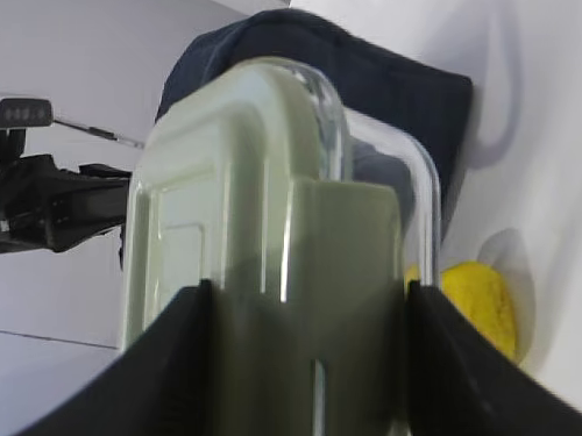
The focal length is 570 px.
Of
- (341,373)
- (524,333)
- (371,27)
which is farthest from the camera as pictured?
(371,27)

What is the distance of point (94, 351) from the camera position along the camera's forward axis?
3.973ft

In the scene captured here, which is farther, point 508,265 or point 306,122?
point 508,265

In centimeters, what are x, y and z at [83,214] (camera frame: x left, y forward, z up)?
(16.1, 45.2, 0.3)

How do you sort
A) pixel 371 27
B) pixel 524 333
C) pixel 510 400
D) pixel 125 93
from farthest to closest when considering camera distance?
pixel 125 93 > pixel 371 27 > pixel 524 333 > pixel 510 400

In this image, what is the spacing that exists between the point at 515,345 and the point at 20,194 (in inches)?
14.10

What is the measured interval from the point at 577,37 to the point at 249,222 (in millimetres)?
317

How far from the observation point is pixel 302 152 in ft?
0.35

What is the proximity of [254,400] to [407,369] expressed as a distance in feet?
0.10

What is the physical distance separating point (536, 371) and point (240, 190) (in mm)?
260

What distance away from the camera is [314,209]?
0.338 feet

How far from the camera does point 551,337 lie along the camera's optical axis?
307 mm

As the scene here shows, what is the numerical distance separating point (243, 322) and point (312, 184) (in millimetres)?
29

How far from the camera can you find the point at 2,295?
3.756 ft

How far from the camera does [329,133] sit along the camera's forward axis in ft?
0.36

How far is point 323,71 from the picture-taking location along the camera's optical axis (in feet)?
1.22

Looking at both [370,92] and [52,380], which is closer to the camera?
[370,92]

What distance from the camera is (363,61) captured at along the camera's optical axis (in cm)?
38.3

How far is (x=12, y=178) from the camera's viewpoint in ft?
1.44

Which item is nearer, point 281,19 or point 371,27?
point 281,19

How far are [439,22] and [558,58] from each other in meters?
0.15

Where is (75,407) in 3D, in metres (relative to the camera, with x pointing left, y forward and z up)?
(0.028, 0.076, -0.024)

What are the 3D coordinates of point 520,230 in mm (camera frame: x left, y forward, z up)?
(-140, 344, -8)
